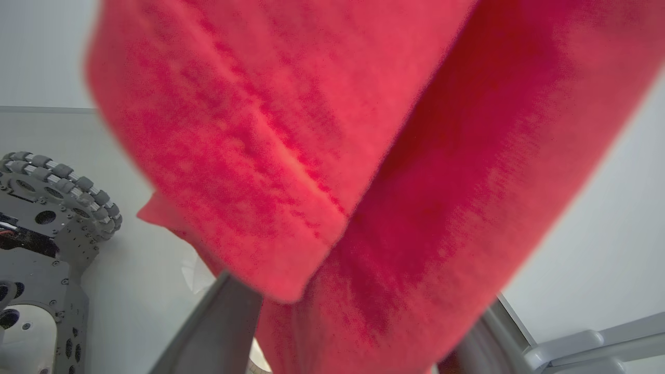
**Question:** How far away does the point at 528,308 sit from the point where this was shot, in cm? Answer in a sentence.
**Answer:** Measured from the camera, the point at 528,308 is 66.8 centimetres away.

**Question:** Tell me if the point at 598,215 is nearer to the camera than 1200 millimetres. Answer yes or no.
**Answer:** yes

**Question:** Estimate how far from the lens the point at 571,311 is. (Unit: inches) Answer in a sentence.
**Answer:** The camera sees the point at 571,311 at a depth of 23.2 inches.

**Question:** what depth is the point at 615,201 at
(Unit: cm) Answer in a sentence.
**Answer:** The camera sees the point at 615,201 at a depth of 51.2 centimetres.

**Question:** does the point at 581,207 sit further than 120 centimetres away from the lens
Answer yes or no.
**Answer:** no

